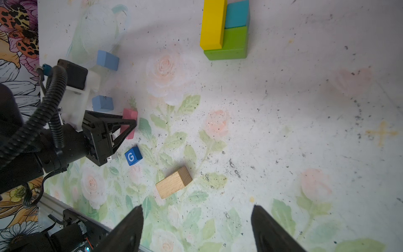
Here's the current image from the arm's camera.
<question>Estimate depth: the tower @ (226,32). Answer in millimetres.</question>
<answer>About 199 millimetres from the camera.</answer>
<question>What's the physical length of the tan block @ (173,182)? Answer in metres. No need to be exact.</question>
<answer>0.07 metres end to end.</answer>
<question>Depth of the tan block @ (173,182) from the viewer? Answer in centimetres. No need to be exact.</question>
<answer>The camera is 25 centimetres from the tan block @ (173,182).</answer>
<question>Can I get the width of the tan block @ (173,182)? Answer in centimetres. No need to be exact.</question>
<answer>About 3 centimetres, judging by the image.</answer>
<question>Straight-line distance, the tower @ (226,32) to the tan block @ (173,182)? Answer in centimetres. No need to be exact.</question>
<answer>About 24 centimetres, straight-line.</answer>
